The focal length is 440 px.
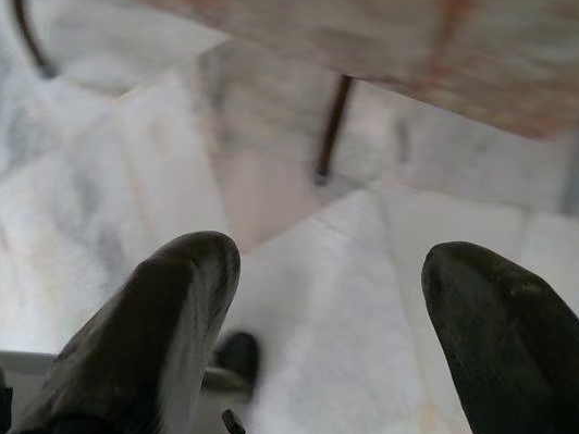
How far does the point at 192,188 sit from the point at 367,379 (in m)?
0.385

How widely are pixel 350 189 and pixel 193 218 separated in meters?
0.243

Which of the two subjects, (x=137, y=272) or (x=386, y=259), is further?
(x=386, y=259)

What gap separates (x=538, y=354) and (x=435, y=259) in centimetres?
3.9

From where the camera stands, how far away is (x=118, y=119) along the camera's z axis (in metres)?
0.690

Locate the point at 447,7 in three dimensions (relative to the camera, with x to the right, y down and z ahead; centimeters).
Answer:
(11.1, -14.8, 30.9)

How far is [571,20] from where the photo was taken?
28.2cm

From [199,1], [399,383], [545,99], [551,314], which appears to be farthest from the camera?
[399,383]

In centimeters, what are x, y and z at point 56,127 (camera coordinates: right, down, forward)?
(-36.6, -13.9, 69.1)

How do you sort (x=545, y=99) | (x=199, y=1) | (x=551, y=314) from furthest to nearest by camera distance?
(x=199, y=1), (x=545, y=99), (x=551, y=314)

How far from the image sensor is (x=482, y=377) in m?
0.075

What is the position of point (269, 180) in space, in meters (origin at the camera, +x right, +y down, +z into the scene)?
(-0.031, -0.055, 0.669)

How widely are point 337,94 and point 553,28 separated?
26.8 cm

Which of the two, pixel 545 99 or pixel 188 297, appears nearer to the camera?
pixel 188 297

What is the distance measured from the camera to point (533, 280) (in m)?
0.074

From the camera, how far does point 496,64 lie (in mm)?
347

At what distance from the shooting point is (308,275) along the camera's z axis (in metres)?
0.652

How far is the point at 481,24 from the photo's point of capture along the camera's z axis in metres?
0.314

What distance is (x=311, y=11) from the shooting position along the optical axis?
368 mm

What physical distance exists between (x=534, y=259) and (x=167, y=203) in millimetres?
564

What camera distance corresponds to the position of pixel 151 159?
26.72 inches

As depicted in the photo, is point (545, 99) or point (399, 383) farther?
point (399, 383)
